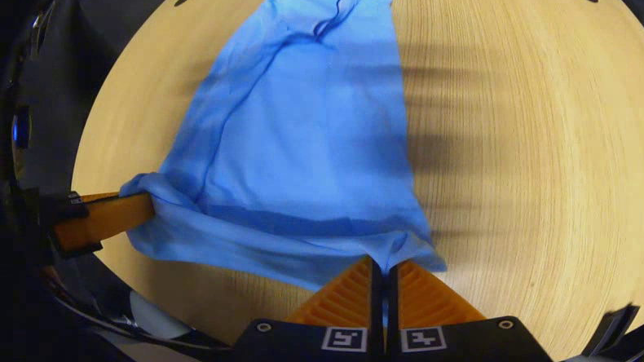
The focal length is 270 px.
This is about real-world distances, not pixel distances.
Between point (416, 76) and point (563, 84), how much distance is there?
15.4 cm

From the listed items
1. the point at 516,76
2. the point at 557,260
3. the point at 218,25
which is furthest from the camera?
the point at 218,25

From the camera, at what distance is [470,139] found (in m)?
0.177

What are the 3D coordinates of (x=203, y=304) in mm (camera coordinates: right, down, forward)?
(-125, 141, 216)

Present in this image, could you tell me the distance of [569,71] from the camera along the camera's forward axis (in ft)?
0.497

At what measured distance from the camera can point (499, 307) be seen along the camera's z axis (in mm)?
144

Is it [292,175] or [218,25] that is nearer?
[292,175]

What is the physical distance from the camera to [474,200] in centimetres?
16.8

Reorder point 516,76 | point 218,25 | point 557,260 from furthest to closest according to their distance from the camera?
point 218,25 → point 516,76 → point 557,260

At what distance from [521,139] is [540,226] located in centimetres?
8.2

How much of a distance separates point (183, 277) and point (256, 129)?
18.8 cm

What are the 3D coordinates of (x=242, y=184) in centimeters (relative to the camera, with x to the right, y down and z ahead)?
(-6.8, 0.5, 21.7)

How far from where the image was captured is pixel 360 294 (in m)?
0.109

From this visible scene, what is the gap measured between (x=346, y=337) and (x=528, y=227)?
165mm

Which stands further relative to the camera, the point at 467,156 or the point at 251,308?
the point at 251,308

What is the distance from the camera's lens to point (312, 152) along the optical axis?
20.8 cm

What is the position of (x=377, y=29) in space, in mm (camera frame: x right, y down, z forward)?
(49, -174, 221)

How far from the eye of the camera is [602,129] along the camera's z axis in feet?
0.434

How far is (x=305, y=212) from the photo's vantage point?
0.651 feet

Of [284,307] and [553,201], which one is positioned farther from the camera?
[284,307]

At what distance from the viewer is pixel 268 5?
288mm

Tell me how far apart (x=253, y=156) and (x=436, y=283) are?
6.95 inches

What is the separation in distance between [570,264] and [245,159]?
29.2cm
